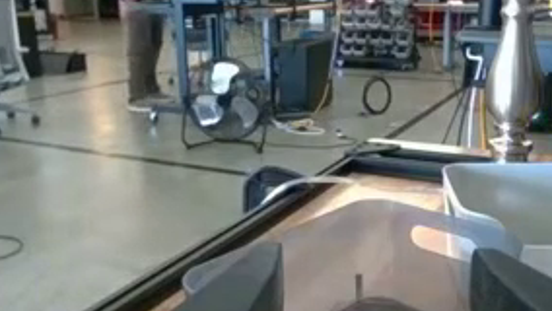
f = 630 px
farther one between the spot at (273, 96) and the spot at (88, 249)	the spot at (273, 96)
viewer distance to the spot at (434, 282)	42.5 cm
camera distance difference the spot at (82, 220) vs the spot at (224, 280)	260.3 cm
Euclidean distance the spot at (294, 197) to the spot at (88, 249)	197.6 cm
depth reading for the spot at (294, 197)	61.6 cm
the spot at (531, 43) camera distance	59.7 cm
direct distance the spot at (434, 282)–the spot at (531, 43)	29.6 cm
